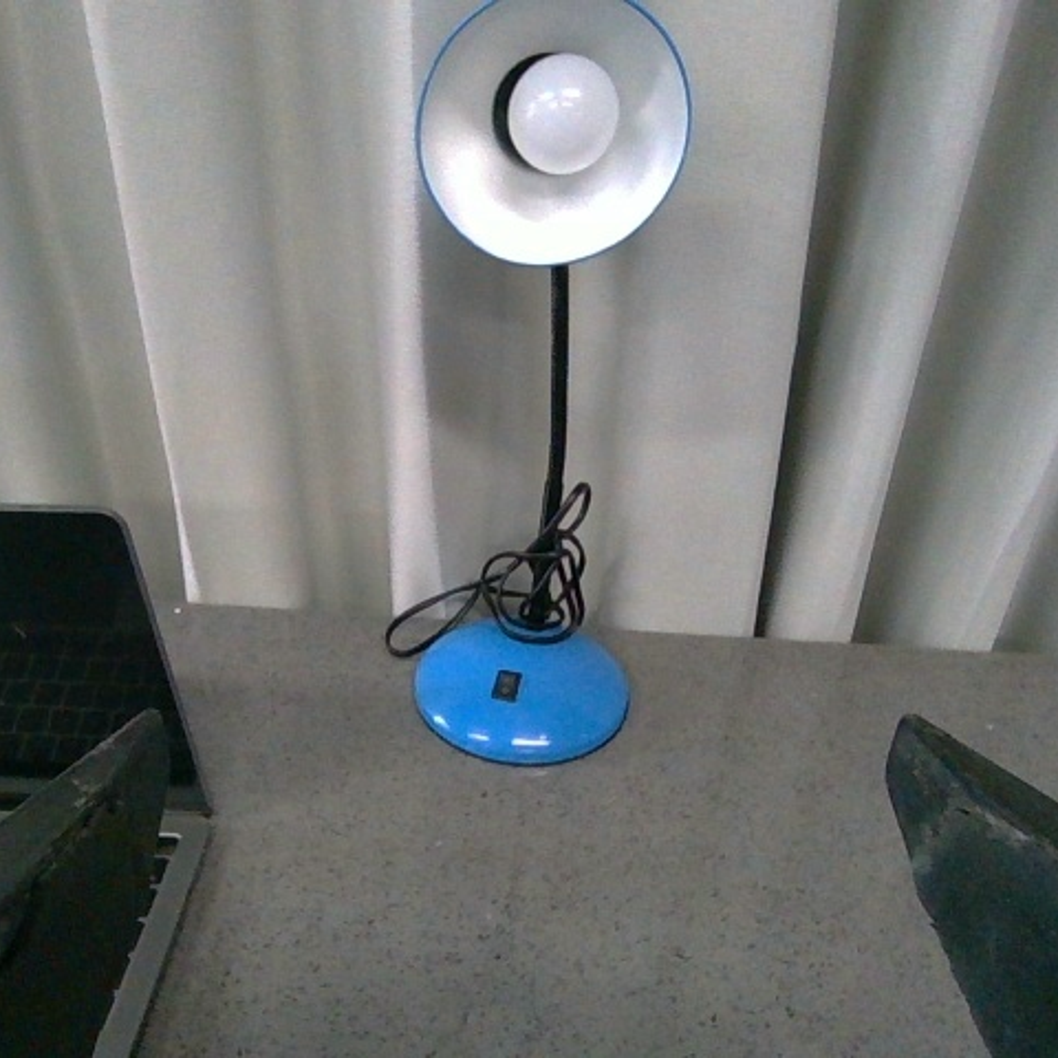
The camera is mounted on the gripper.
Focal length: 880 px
[request] Ignore everything else; how wide is the white bulb?
[reply] 4.8 centimeters
